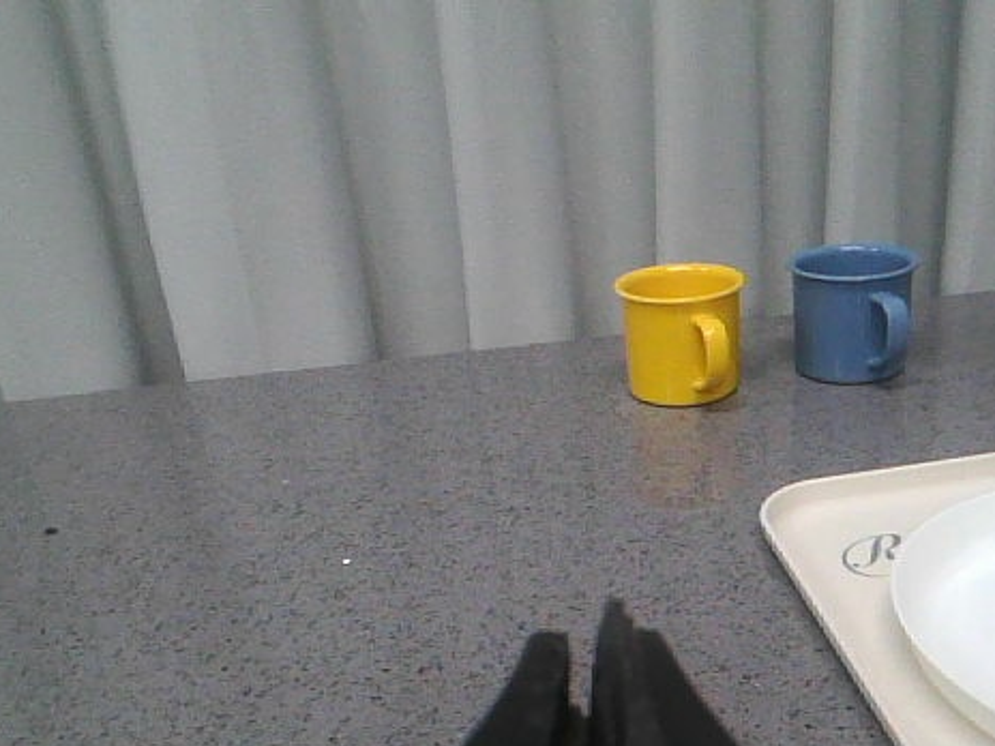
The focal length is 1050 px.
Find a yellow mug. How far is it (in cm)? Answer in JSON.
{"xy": [680, 309], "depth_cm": 59.5}
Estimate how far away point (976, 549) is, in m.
0.439
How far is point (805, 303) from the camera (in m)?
0.637
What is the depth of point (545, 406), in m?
0.647
